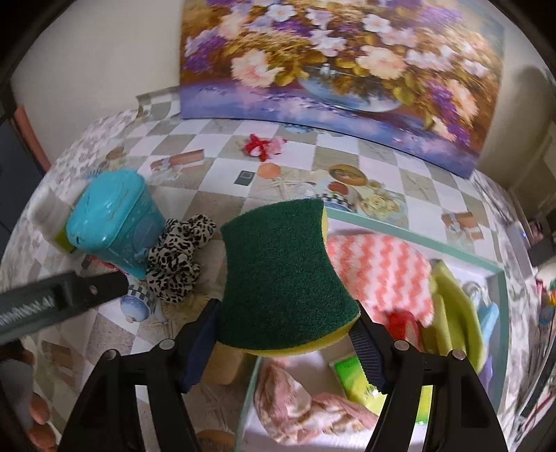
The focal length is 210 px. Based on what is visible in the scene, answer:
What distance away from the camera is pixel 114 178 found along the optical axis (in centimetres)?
14.2

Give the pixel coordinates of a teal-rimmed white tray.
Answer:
(410, 240)

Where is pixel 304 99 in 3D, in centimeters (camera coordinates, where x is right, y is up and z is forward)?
(3.7, 23.6, 28.6)

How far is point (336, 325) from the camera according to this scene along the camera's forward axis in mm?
89

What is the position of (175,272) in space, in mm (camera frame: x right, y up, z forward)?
(-93, -24, 169)

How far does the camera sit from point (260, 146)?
0.26m

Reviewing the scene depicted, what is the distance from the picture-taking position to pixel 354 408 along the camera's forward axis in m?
0.11

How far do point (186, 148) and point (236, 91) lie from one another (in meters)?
0.13

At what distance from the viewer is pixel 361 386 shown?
12.8 cm

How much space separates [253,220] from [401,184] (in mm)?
237

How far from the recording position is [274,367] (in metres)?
0.13

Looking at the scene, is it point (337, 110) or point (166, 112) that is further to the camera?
point (166, 112)

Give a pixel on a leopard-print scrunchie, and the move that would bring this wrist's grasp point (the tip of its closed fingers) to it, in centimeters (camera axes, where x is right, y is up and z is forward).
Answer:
[181, 257], offset (-8.5, 2.6, 3.5)

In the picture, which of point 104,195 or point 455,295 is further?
point 455,295

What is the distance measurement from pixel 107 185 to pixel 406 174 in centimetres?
37.7

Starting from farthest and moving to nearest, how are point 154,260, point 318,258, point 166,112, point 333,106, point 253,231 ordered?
1. point 166,112
2. point 333,106
3. point 154,260
4. point 253,231
5. point 318,258

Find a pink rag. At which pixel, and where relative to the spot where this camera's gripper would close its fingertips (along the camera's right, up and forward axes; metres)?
[295,407], offset (0.008, -0.068, -0.021)

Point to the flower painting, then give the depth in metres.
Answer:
(341, 66), 0.233 metres

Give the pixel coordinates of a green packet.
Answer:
(354, 379)

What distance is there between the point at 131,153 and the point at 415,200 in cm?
47.6

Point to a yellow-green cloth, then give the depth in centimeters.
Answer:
(455, 320), 14.4 centimeters

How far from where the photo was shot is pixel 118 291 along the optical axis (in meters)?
0.11

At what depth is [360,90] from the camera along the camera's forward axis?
25.4 cm
